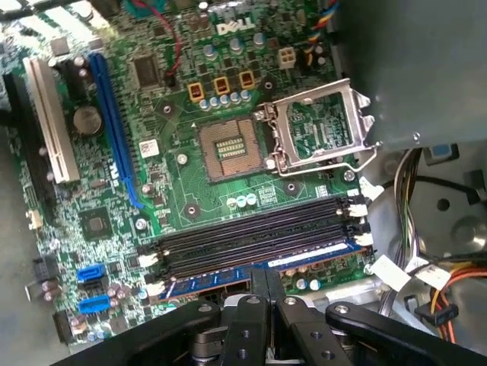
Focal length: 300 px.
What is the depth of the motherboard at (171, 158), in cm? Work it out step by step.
Physical span: about 24.5 cm
Endpoints: (20, 182), (359, 129)
Span in the image = sqrt((359 - 20)^2 + (182 - 129)^2) = 343 px
Depth = focal length * physical span / span in the image = 300 * 24.5 / 343 = 21.4 cm
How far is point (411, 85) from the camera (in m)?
0.146
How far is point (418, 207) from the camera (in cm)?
23.2
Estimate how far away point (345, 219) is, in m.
0.216
